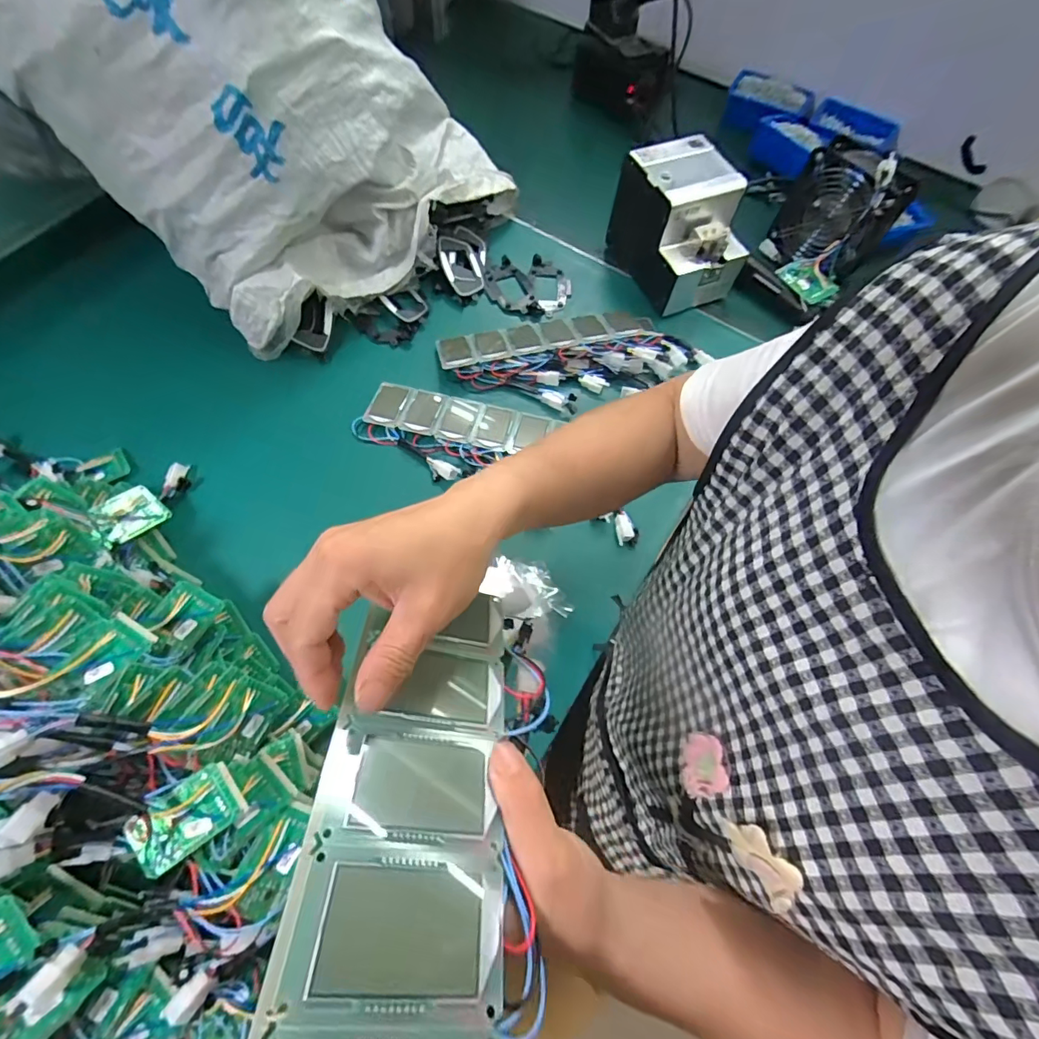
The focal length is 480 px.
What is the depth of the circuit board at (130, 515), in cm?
53.1
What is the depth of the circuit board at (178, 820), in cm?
38.1
